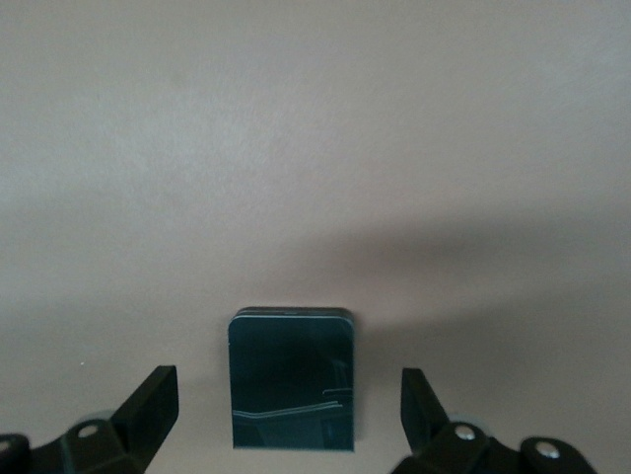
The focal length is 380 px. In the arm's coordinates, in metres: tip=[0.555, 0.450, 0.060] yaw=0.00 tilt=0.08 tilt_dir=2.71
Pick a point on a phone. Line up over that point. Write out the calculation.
Phone: pixel (292, 355)
Where the gripper would land: (304, 337)
Gap right in the picture ≈ -0.007 m
Gap up in the picture ≈ -0.010 m
Picture right, in the arm's axes = (cos(yaw), sin(yaw)) = (cos(0.00), sin(0.00)) = (1.000, 0.000)
Picture up, in the arm's axes = (-sin(yaw), cos(yaw)) = (0.000, 1.000)
Move = gap right × picture right + gap up × picture up = -0.007 × (1.000, 0.000) + (-0.010) × (0.000, 1.000) = (-0.007, -0.010) m
New position = tip + move = (0.555, 0.450) + (-0.007, -0.010) = (0.548, 0.440) m
Length of the move = √((-0.007)² + (-0.010)²) = 0.012 m
Lined up already (within 0.02 m)? 0.012 < 0.02, so yes
